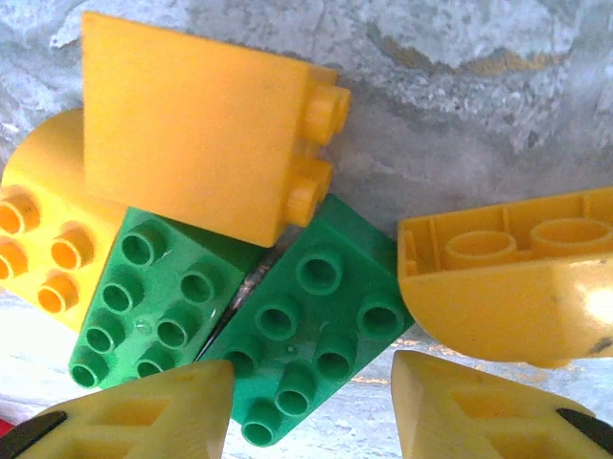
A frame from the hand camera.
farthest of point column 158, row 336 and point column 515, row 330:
Point column 158, row 336.
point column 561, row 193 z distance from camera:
8.3 centimetres.
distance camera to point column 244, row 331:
9.3 centimetres.
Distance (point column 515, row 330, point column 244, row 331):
6.0 centimetres.
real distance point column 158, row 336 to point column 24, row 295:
4.2 centimetres.
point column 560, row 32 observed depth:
7.2 centimetres.
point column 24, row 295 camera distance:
10.1 centimetres.
